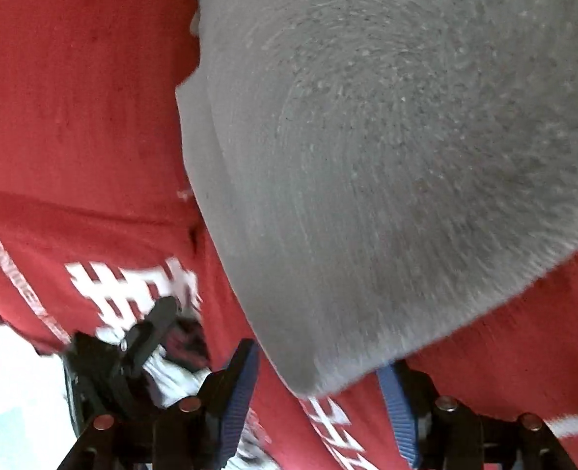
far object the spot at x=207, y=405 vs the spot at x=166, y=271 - The spot at x=166, y=271.
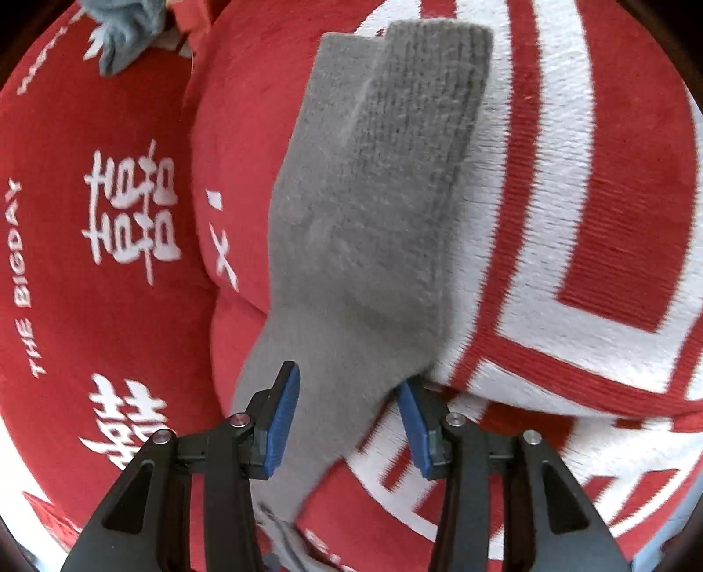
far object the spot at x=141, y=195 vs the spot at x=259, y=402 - The spot at x=141, y=195.
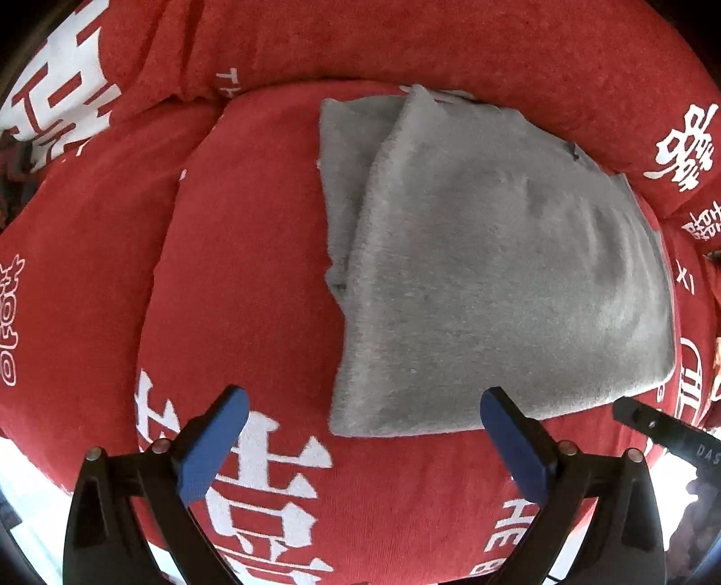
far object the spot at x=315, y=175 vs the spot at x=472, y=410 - The spot at x=315, y=175.
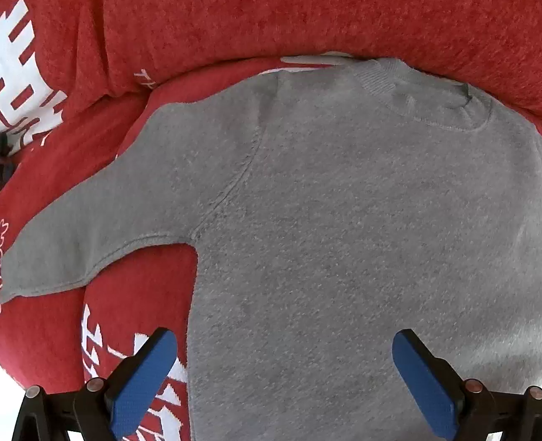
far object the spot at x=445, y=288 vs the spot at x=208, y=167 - The spot at x=208, y=167.
